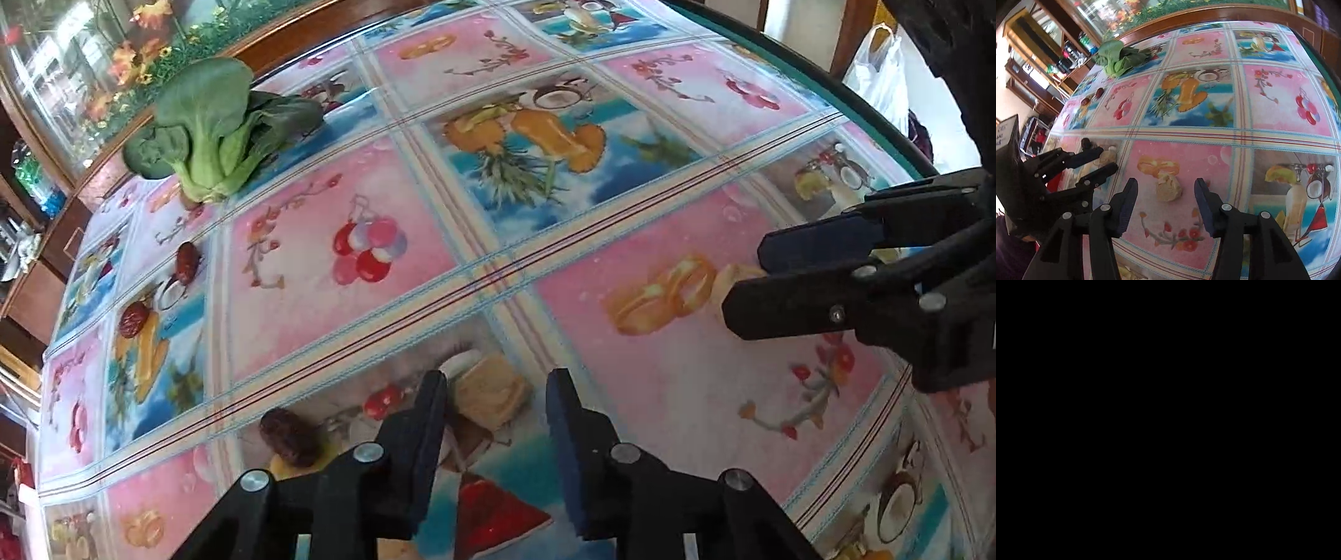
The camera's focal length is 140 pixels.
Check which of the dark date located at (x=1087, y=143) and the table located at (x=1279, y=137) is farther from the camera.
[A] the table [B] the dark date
B
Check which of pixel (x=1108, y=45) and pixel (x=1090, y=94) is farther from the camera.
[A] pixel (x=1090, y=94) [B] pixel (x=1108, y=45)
A
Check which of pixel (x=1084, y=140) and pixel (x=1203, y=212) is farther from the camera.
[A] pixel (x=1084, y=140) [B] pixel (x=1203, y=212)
A
